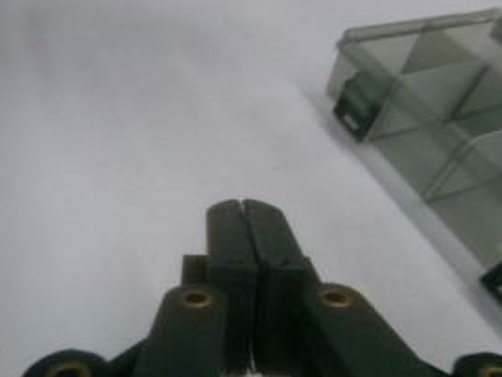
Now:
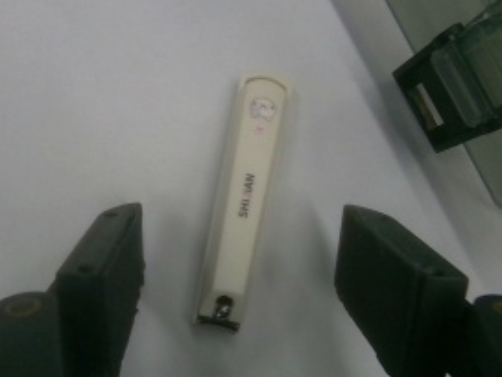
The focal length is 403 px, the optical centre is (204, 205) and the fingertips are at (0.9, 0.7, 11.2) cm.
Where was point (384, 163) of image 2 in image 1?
[489, 339]
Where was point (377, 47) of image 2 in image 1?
[460, 263]
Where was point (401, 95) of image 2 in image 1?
[487, 292]
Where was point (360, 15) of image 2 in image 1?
[443, 244]
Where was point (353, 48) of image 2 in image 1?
[446, 264]
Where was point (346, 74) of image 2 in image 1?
[445, 280]
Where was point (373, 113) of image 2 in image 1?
[472, 305]
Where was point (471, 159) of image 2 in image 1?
out of view
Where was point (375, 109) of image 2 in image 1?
[472, 302]
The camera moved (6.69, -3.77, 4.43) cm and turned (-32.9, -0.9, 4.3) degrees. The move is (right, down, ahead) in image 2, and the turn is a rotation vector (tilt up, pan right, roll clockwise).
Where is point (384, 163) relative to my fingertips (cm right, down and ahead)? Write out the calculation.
Match in image 1: (489, 339)
Lens distortion: small
With the camera's turn undone = (489, 339) rotated by (32.9, 0.9, -4.3) degrees = (497, 79)
Parallax in x = 497 − 384 = 113 px
Pixels from centre = 497 − 204 = 293 px
Depth = (focal length × move right − pixels from centre × move ahead) ÷ parallax = (403 × 6.69 − 293 × 4.43) ÷ 113 = (2696.07 − 1297.99) ÷ 113 = 1398.08 ÷ 113 = 12.4 cm
Right of the camera = (x − centre x) × depth ÷ focal length = (384 − 204) × 12.4 ÷ 403 = 5.5 cm
Down from the camera = (y − centre y) × depth ÷ focal length = (163 − 205) × 12.4 ÷ 403 = -1.3 cm
Offset = (right, down, depth) − fingertips = (5.5, -1.3, 12.4) − (0.9, 0.7, 11.2) = (4.6, -2.0, 1.2) cm
Is that point where the fingertips would close? no
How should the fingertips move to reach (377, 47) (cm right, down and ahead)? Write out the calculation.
Match in image 1: (460, 263)
Lens distortion: small
With the camera's turn undone = (460, 263) rotated by (32.9, 0.9, -4.3) degrees = (491, -4)
Parallax in x = 491 − 377 = 114 px
Pixels from centre = 491 − 204 = 287 px
Depth = (focal length × move right − pixels from centre × move ahead) ÷ parallax = (403 × 6.69 − 287 × 4.43) ÷ 114 = (2696.07 − 1271.41) ÷ 114 = 1424.66 ÷ 114 = 12.5 cm
Right of the camera = (x − centre x) × depth ÷ focal length = (377 − 204) × 12.5 ÷ 403 = 5.4 cm
Down from the camera = (y − centre y) × depth ÷ focal length = (47 − 205) × 12.5 ÷ 403 = -4.9 cm
Offset = (right, down, depth) − fingertips = (5.4, -4.9, 12.5) − (0.9, 0.7, 11.2) = (4.5, -5.6, 1.3) cm
Is that point where the fingertips would close? no
